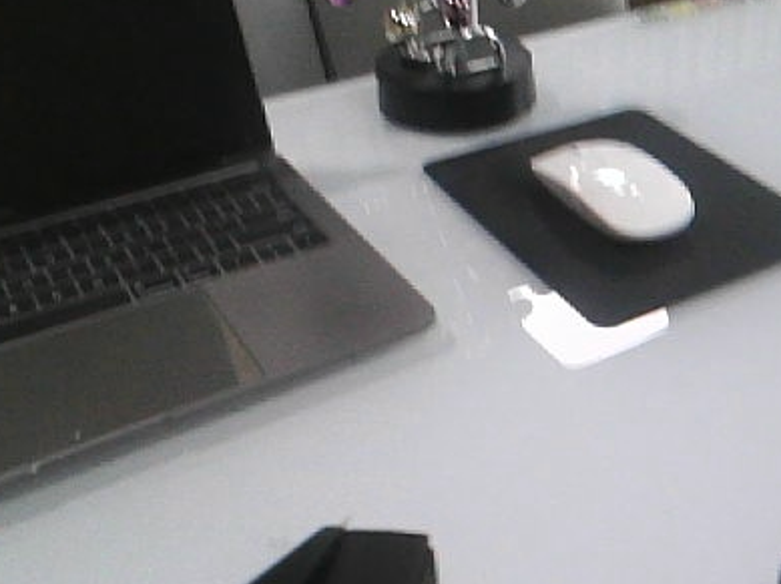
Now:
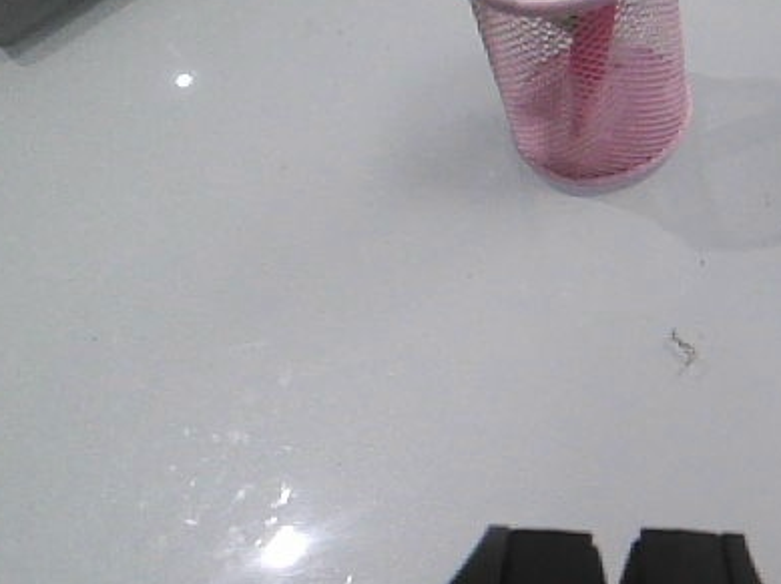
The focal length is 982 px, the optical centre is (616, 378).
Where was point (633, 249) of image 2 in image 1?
out of view
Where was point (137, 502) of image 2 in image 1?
out of view
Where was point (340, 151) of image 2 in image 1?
out of view
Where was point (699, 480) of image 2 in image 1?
out of view
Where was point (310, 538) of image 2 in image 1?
out of view
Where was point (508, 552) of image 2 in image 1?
on the gripper
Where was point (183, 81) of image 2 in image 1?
out of view
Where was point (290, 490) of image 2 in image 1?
out of view
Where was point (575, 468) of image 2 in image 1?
out of view
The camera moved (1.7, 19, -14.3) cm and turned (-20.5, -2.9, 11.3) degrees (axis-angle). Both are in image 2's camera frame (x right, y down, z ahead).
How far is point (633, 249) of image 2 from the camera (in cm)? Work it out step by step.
Same point in image 1: out of view, so can't triangulate
Estimated depth ~ 40.2 cm
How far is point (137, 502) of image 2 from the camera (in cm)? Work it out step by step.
Same point in image 1: out of view, so can't triangulate
Estimated depth ~ 38.0 cm
